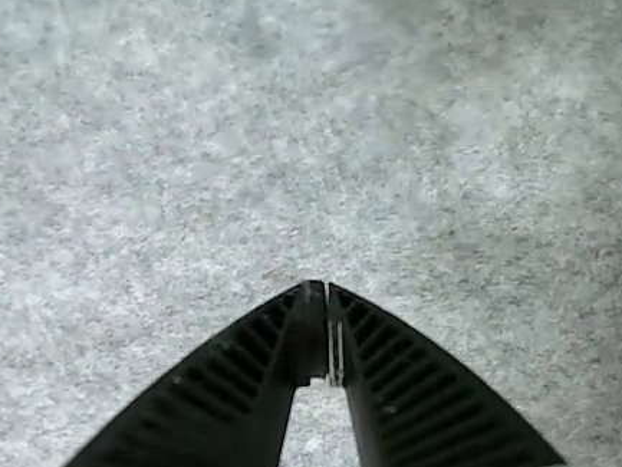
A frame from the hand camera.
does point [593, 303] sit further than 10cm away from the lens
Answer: yep
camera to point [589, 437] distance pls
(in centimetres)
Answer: 22.0
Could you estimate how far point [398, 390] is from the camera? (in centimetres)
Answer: 9.9
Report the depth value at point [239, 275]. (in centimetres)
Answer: 19.2
